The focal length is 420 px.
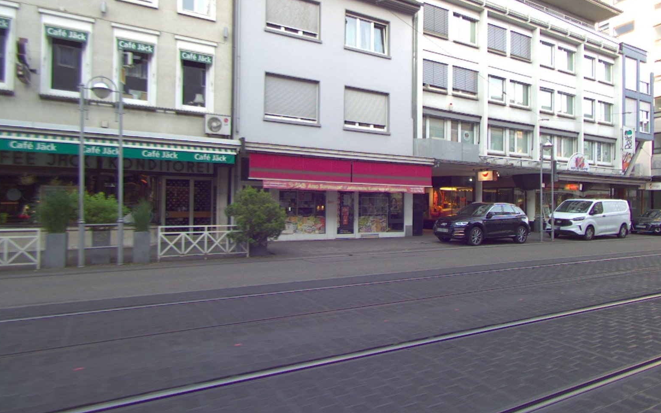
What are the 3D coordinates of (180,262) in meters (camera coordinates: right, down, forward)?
(-3.84, 1.39, 11.00)

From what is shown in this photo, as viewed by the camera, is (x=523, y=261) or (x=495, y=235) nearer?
(x=523, y=261)

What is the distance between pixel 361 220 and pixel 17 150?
40.6 feet

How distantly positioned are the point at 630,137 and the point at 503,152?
11.6 meters

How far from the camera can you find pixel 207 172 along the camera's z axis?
1548cm

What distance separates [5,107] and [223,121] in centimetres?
625

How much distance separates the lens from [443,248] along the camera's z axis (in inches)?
560

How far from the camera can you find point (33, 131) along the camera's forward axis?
1174 centimetres

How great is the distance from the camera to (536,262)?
10042 mm

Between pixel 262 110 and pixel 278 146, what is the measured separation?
2347 mm

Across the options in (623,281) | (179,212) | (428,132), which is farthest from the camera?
(428,132)

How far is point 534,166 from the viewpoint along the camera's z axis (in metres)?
21.9

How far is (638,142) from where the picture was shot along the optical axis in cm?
3149

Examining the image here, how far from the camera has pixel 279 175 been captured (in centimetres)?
1529

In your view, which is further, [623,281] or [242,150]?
[242,150]

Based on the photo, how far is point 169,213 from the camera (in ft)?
51.8

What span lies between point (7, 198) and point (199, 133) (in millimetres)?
9557

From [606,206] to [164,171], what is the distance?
2072cm

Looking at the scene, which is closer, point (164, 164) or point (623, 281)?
point (623, 281)

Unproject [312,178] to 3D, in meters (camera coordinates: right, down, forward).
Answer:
(-0.69, -1.03, 15.90)

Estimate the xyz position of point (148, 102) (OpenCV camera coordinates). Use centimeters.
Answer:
(-622, -343, 1453)

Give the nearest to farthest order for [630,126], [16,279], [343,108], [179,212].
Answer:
[16,279] < [179,212] < [343,108] < [630,126]

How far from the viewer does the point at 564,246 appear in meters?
14.7
